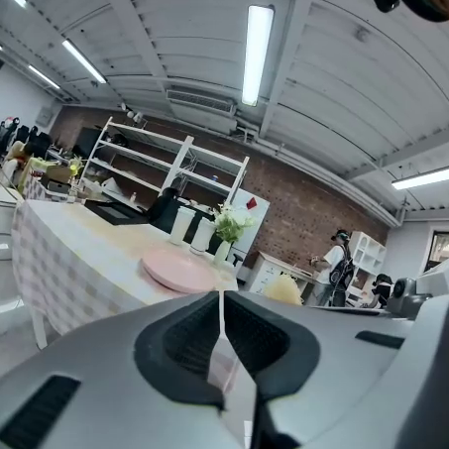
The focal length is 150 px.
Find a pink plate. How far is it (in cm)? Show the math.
Pixel: (181, 272)
Opposite edges: (142, 259), (215, 282)
Span in pixels = sqrt((215 - 142)^2 + (282 - 259)^2) = 77 px
Real span: about 23.1 cm
Distance from the camera = focal length * real span / span in pixels = 150 * 23.1 / 77 = 45.0 cm
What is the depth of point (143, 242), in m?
0.559
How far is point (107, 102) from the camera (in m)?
2.939
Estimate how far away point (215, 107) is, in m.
2.122
